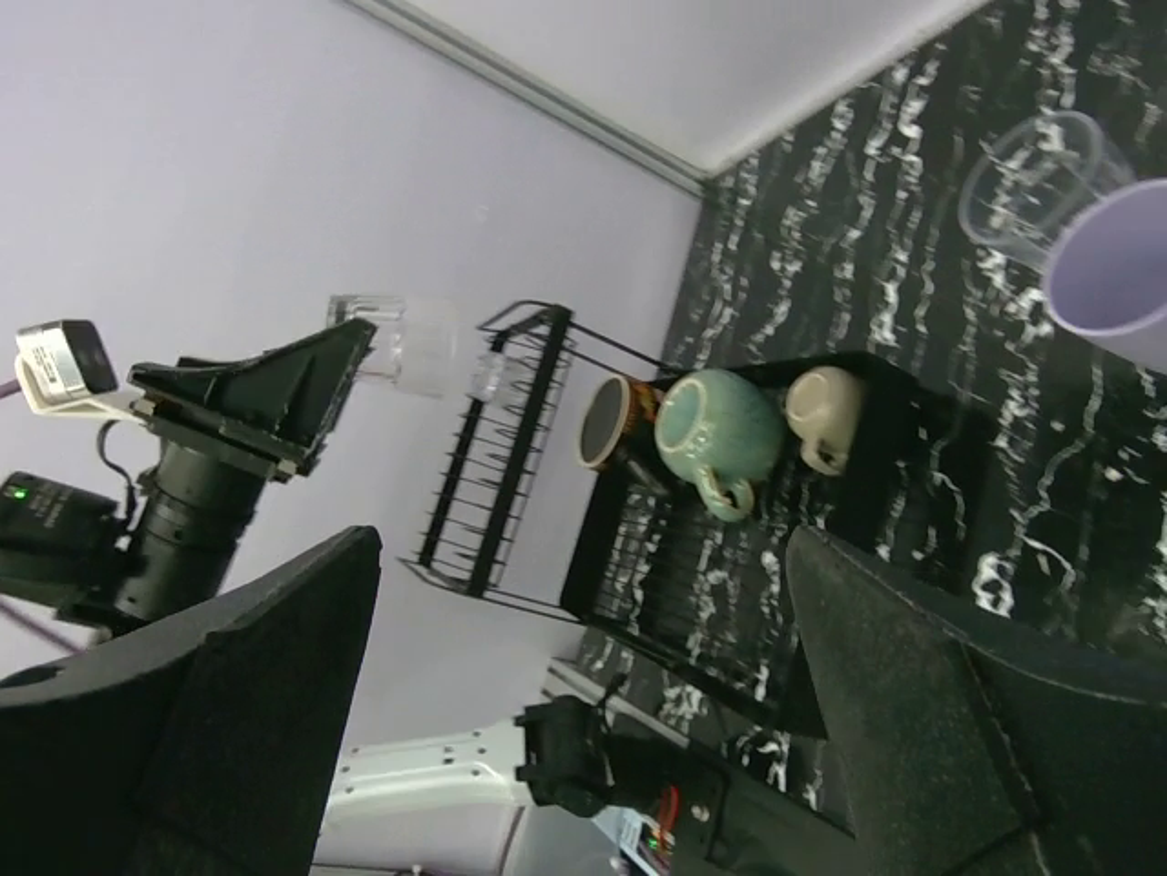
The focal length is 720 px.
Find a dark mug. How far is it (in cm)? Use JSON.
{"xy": [617, 427], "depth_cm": 69.5}
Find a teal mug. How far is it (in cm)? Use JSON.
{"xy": [719, 433], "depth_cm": 61.4}
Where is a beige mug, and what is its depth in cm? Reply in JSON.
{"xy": [825, 400], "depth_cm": 53.7}
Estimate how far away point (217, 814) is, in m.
0.09
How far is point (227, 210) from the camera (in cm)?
81.4
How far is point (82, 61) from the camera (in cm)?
75.7
